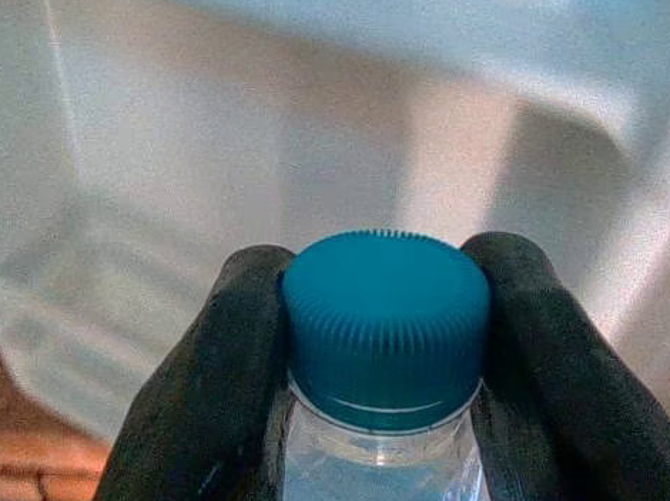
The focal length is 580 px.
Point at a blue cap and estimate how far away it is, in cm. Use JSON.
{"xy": [387, 306], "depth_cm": 7.4}
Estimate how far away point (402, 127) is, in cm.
26.1
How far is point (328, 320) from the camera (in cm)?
7.3
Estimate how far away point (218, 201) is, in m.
0.36
